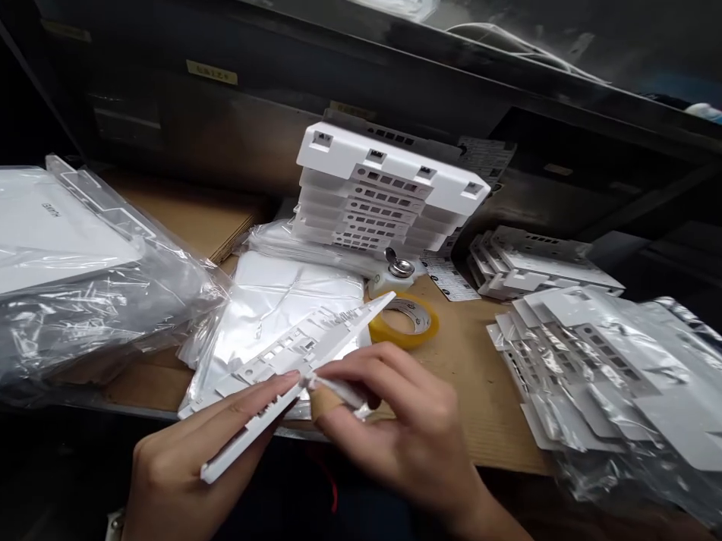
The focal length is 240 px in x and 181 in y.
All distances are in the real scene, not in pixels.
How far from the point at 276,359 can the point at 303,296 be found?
0.129 metres

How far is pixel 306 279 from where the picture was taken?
405 mm

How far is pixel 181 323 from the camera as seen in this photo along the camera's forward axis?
26.9cm

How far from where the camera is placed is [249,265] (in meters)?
0.403

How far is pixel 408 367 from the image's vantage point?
15.6 cm

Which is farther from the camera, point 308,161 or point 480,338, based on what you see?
point 480,338

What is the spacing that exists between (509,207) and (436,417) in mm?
576

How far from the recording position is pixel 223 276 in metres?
0.376

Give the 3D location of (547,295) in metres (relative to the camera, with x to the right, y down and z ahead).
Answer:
(0.265, 0.047, 0.360)

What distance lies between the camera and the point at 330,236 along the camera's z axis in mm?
400

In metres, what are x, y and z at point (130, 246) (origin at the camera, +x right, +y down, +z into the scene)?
(-0.185, -0.025, 0.178)

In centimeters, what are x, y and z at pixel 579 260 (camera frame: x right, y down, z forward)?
(49.5, -3.0, 57.8)

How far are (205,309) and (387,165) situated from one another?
0.309m

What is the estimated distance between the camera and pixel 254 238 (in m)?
0.416

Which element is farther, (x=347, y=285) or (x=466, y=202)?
(x=347, y=285)

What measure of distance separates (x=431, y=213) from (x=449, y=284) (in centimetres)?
28.4

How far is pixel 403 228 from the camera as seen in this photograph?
376mm

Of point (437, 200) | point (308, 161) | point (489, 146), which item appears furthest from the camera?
point (489, 146)

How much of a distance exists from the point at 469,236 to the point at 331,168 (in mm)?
472

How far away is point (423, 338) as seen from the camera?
1.242 ft

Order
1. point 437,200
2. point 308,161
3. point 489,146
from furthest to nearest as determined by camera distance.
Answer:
1. point 489,146
2. point 437,200
3. point 308,161

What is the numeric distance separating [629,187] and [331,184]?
1.839 feet
